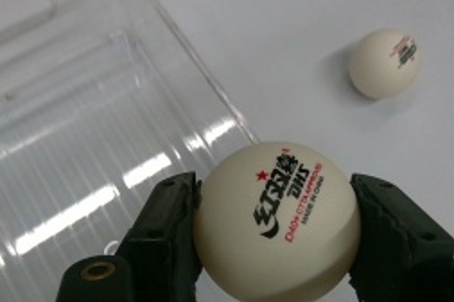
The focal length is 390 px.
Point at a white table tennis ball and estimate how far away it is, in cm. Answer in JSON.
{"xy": [386, 60], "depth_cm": 21.4}
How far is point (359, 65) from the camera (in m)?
0.22
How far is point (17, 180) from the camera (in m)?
0.22
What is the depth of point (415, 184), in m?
0.24
